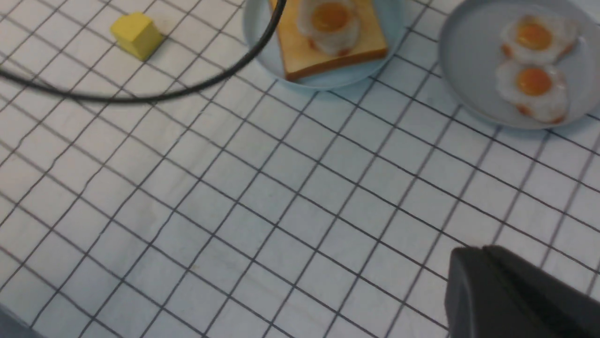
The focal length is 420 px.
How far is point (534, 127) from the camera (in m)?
0.44
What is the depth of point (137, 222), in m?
0.43
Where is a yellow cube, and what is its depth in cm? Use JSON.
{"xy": [134, 29], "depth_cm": 47.4}
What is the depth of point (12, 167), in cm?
45.8
